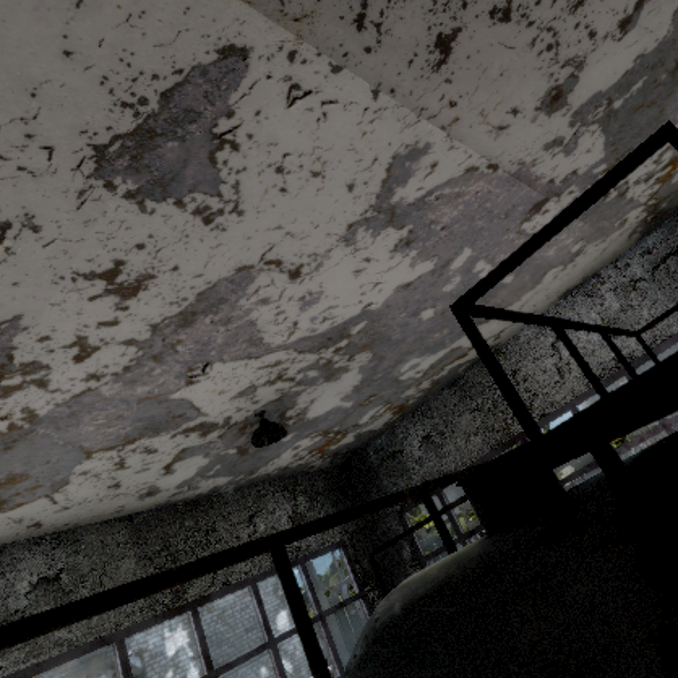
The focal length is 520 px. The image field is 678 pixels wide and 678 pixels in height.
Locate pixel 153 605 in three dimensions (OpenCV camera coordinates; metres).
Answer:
(-3.13, 4.57, 9.71)

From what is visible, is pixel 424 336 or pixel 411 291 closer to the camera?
pixel 411 291

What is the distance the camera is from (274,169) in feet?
14.0

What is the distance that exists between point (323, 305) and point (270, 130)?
2891 millimetres

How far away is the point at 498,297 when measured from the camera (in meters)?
8.79

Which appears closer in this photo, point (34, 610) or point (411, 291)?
point (411, 291)

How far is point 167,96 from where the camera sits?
134 inches

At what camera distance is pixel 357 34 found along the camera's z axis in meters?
3.48

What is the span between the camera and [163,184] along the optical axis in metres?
3.99

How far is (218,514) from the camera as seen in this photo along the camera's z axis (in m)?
11.4

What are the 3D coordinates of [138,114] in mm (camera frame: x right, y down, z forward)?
(-1270, -1459, 3434)

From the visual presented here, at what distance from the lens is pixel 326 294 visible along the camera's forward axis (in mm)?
6339

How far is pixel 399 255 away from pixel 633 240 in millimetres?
5724

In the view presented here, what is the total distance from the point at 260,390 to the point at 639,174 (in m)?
6.41

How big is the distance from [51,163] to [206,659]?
30.1ft

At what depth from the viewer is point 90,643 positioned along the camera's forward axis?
29.2ft

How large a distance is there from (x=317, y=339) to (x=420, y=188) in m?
2.81

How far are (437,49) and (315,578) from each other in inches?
710

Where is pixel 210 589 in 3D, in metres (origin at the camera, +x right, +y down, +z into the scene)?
(-2.35, 4.68, 10.44)

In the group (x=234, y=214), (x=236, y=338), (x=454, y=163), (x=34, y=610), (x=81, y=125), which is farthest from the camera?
(x=34, y=610)

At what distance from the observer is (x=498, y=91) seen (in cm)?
445

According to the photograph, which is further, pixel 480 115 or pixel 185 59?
pixel 480 115

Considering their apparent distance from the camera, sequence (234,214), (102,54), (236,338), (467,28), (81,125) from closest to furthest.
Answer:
(102,54)
(81,125)
(467,28)
(234,214)
(236,338)
